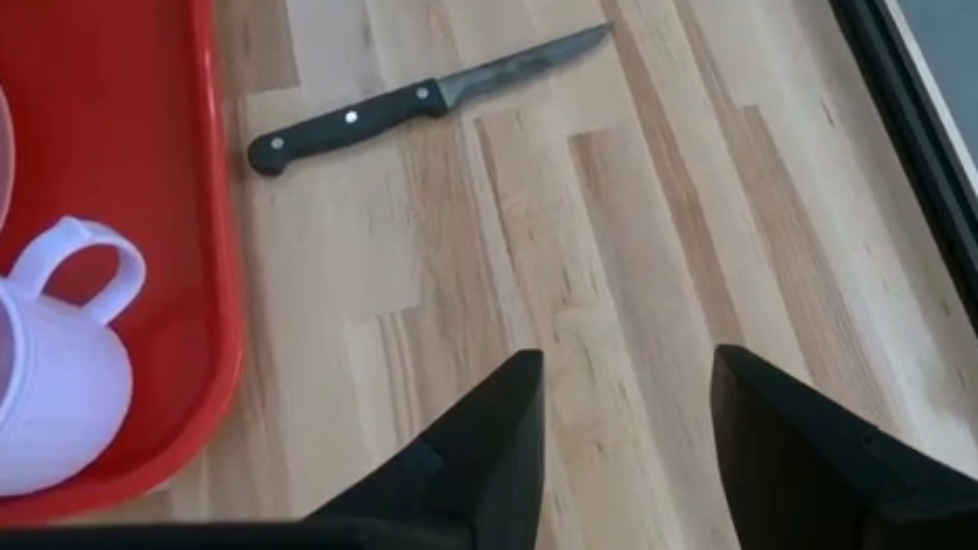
jaw alignment to the knife - left 8 cm; up 1 cm
left/right shift for the mug - left 20 cm
the mug distance along gripper axis - 12 cm
